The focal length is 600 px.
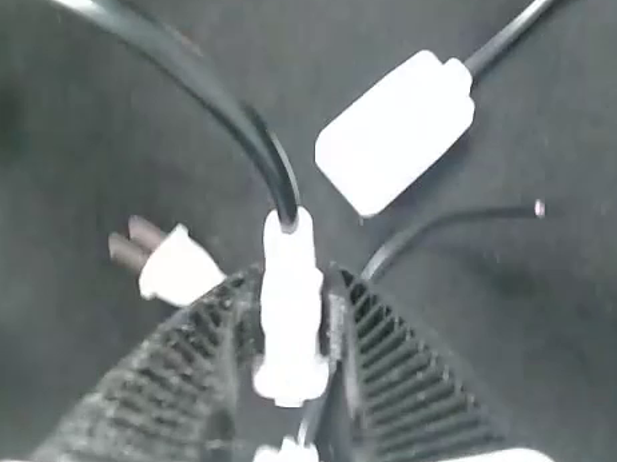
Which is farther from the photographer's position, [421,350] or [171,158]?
[171,158]

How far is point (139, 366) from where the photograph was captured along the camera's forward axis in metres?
0.10

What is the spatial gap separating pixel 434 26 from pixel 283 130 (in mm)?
65

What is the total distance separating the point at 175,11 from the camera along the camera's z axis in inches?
8.45

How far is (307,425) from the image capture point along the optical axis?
0.22 metres

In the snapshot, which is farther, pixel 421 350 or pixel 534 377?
pixel 534 377

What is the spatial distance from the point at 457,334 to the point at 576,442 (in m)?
0.06

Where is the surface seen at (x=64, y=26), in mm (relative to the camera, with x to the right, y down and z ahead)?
(-87, -73, 216)

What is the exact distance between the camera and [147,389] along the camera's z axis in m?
0.09

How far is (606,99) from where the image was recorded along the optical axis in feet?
0.70

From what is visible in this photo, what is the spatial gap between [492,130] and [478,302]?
6.1cm

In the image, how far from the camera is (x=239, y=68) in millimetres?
215

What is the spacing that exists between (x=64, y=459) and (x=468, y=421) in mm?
54

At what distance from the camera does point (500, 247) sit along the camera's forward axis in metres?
0.21

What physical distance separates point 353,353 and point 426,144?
0.12m

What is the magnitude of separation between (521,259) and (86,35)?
6.85 inches

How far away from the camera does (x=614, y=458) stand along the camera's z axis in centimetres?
21.6

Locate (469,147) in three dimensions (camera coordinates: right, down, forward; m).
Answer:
(0.057, -0.030, 0.214)

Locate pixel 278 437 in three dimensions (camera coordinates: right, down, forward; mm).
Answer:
(-10, 73, 218)

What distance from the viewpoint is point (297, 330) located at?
4.52 inches
